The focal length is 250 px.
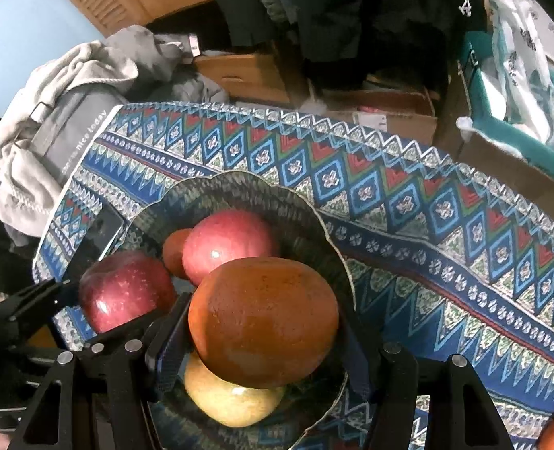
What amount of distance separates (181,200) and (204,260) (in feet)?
0.30

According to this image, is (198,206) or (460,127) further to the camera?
(460,127)

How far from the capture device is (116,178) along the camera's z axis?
328mm

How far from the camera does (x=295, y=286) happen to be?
85 mm

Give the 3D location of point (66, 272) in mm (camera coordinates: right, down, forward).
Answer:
(-333, 73, 284)

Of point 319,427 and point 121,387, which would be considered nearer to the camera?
point 121,387

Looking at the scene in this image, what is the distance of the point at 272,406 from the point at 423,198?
0.18 metres

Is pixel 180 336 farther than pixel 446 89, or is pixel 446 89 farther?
pixel 446 89

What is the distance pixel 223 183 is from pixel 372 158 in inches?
5.18

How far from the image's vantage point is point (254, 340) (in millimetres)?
74

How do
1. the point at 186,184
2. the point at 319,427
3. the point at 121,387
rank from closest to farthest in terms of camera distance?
the point at 121,387 < the point at 319,427 < the point at 186,184

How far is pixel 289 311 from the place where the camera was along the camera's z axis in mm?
78

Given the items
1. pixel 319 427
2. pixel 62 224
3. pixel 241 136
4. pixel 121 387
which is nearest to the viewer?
pixel 121 387

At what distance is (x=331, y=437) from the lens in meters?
0.12

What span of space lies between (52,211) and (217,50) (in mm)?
708

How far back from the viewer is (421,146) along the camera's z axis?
187mm

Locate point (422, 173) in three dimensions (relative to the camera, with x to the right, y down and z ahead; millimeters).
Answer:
(124, -44, 182)

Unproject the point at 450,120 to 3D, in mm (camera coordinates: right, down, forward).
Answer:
(322, -195, 346)

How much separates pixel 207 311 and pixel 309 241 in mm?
94

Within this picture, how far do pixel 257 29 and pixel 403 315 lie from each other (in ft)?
1.69

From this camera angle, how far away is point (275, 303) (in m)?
0.08

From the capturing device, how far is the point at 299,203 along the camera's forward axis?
16.6cm

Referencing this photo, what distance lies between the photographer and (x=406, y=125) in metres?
0.46
